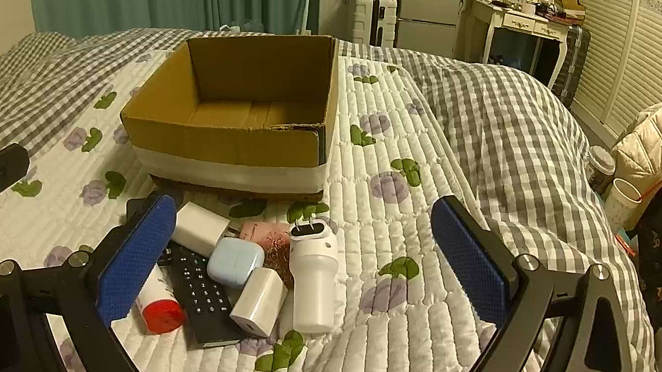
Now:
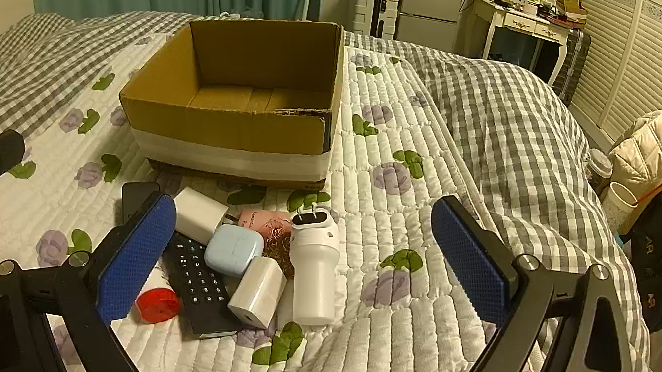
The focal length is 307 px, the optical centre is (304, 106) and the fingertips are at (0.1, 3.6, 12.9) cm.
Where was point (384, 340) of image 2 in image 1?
[380, 347]
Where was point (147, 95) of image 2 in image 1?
[147, 114]
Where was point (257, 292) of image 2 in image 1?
[257, 302]
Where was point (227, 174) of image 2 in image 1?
[227, 188]
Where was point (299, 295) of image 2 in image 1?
[299, 305]
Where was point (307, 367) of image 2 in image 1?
out of view
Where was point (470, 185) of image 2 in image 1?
[467, 191]
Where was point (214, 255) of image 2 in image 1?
[216, 267]
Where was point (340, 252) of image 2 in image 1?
[338, 262]
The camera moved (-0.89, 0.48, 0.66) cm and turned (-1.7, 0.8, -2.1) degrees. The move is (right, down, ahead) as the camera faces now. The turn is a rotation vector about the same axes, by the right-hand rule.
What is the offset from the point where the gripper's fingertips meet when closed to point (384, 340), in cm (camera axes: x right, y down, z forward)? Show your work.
Match in image 1: (380, 347)
Lens distortion: too large to triangulate
Depth ≈ 14.7 cm
Right of the camera ≈ 5.0 cm
Down from the camera ≈ 14.8 cm
From the fingertips = (right, down, depth) - fingertips = (5.0, 14.8, 14.7) - (0.1, 3.6, 12.9) = (4.9, 11.2, 1.8) cm
If I closed now, would that point be between the fingertips? no
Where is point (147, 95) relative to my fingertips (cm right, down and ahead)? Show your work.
Match in image 1: (147, 114)
Lens distortion: too large to triangulate
Depth ≈ 31.8 cm
Right of the camera ≈ -17.9 cm
Down from the camera ≈ -1.3 cm
From the fingertips = (right, down, depth) - fingertips = (-17.9, -1.3, 31.8) - (0.1, 3.6, 12.9) = (-18.0, -4.9, 18.9) cm
If I closed now, would that point be between the fingertips? no
